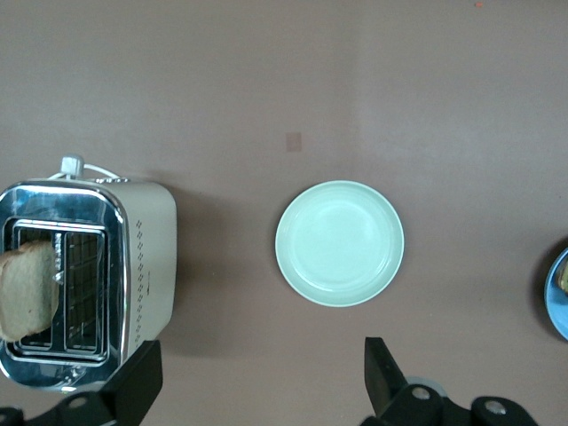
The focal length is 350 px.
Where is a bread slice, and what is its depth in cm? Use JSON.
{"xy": [28, 286], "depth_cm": 37.0}
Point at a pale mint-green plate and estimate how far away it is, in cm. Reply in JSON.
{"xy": [340, 235], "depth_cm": 54.7}
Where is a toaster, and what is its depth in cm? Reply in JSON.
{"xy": [109, 225], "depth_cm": 37.3}
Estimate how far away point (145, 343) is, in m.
0.140
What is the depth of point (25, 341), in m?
0.393
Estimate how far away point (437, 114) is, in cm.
53.0
